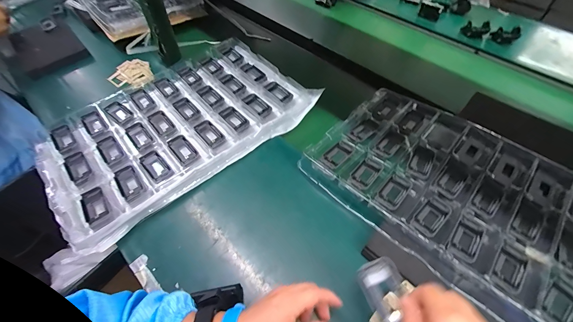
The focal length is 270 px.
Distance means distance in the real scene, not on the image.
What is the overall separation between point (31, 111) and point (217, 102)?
0.452 m

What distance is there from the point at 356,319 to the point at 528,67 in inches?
34.44

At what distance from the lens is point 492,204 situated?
0.449 metres

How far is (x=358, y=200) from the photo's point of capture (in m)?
0.453

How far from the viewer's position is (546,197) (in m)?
0.460

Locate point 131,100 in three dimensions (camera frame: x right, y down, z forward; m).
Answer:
(-0.330, -0.128, 0.569)

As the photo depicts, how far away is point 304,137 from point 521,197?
0.395 m

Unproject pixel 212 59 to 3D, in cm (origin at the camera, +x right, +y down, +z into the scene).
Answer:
(-18.0, -24.7, 65.2)

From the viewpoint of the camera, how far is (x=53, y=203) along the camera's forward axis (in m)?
0.412

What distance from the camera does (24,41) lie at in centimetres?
63.0

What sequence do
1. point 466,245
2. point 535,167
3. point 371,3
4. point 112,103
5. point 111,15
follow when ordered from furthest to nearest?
point 371,3, point 111,15, point 112,103, point 535,167, point 466,245

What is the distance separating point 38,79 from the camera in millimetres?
609

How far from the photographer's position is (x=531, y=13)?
195.3cm

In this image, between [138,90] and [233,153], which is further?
[138,90]

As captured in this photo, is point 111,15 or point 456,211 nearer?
point 456,211

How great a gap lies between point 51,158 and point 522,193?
0.798m

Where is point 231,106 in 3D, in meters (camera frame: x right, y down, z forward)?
(-0.117, -0.117, 0.576)

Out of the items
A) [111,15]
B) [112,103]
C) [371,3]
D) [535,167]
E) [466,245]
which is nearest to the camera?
[466,245]

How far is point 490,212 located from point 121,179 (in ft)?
2.044

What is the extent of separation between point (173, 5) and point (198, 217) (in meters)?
0.608

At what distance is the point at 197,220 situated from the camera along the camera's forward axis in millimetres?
461

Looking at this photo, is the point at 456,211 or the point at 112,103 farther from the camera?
the point at 112,103

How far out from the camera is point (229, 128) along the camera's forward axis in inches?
21.30
